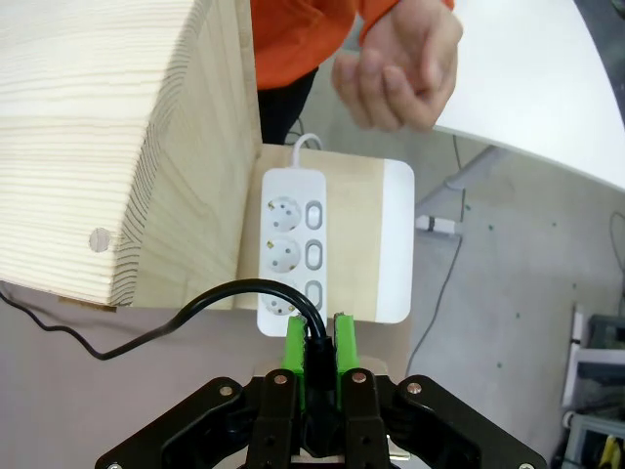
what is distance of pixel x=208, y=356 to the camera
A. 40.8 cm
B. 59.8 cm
A
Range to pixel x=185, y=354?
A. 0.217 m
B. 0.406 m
B
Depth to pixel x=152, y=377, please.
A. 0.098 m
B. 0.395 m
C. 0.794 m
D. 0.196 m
B
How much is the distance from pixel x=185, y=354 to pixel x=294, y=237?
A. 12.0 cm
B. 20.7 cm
B
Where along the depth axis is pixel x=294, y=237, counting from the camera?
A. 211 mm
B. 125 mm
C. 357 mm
C
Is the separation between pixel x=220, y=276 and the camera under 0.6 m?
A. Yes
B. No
A
